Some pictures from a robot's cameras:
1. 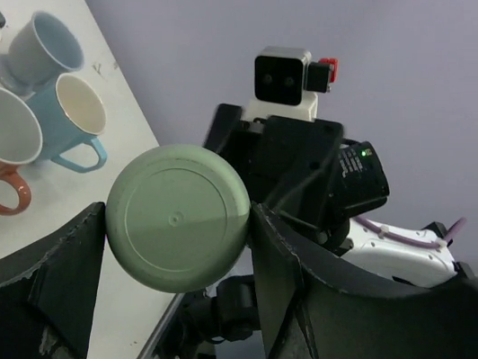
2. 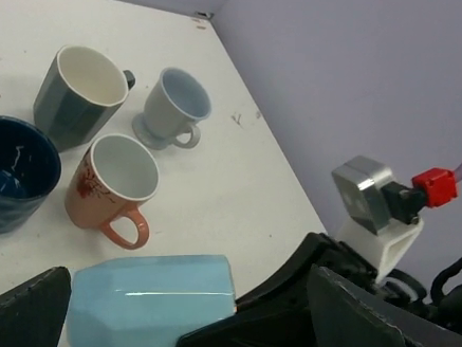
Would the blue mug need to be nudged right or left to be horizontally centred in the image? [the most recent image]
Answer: Right
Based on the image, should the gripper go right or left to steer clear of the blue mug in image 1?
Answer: Right
